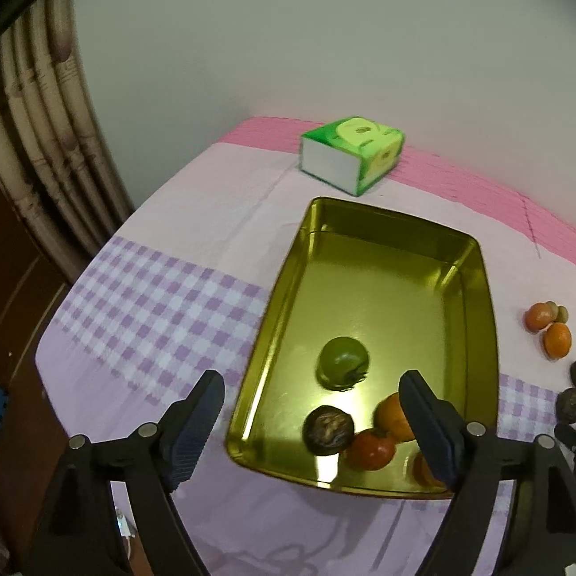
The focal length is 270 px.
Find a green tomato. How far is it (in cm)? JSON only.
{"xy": [344, 359], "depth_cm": 18.7}
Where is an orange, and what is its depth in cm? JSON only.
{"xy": [539, 314], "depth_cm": 22.6}
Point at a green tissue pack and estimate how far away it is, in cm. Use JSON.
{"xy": [349, 153], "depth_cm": 29.2}
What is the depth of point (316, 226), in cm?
27.9
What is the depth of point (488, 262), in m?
0.291
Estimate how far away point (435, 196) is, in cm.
35.4
